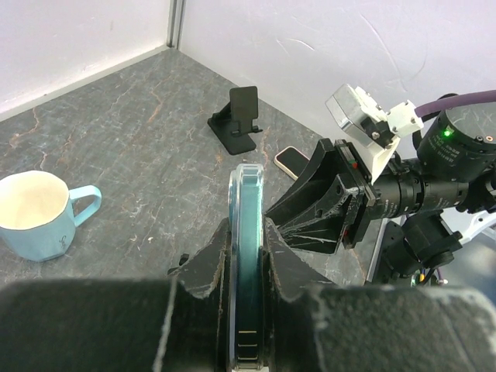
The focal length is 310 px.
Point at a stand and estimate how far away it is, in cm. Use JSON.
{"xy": [226, 127], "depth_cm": 69.2}
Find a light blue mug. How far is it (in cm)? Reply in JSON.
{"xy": [40, 224], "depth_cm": 33.5}
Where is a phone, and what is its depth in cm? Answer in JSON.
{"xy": [290, 159], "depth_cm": 69.1}
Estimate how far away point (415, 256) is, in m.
0.54
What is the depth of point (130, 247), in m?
0.47
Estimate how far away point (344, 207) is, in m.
0.27
